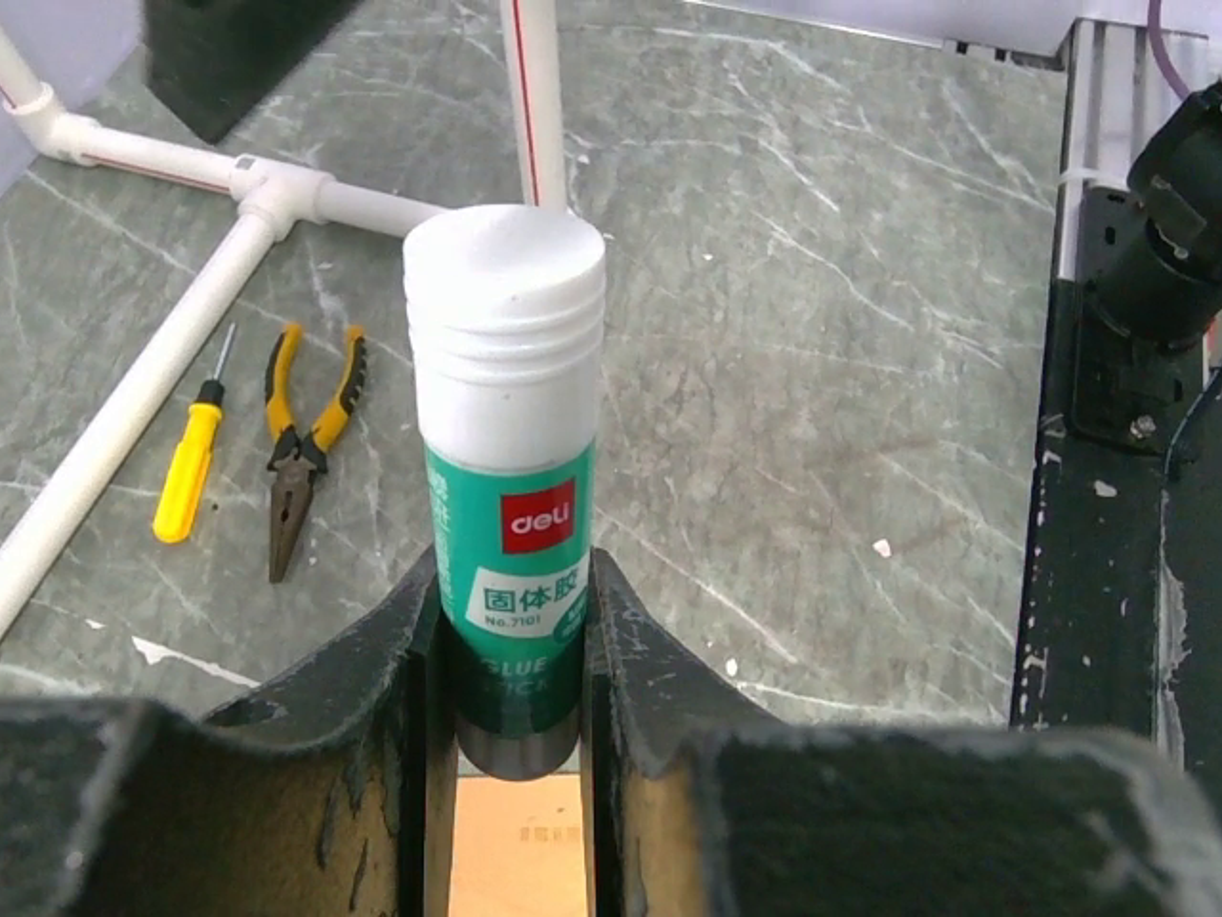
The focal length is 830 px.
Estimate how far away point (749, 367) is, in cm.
49.6
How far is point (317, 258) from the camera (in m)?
0.548
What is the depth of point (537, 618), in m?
0.101
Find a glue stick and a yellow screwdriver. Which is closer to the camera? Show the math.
Glue stick: at (506, 258), depth ≈ 7.8 cm
Yellow screwdriver: at (191, 459), depth ≈ 46.0 cm
Comparison: 7.8 < 46.0
Closer to the camera: glue stick
